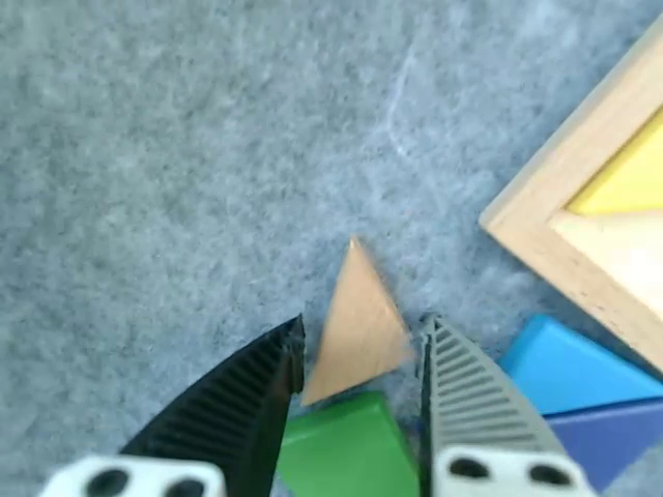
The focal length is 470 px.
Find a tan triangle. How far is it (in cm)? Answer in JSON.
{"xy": [357, 300], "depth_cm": 11.3}
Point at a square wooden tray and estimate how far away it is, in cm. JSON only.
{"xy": [539, 198], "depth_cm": 9.7}
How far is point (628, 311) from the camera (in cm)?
10.6
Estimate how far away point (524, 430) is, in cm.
8.1
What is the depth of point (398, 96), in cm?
10.0
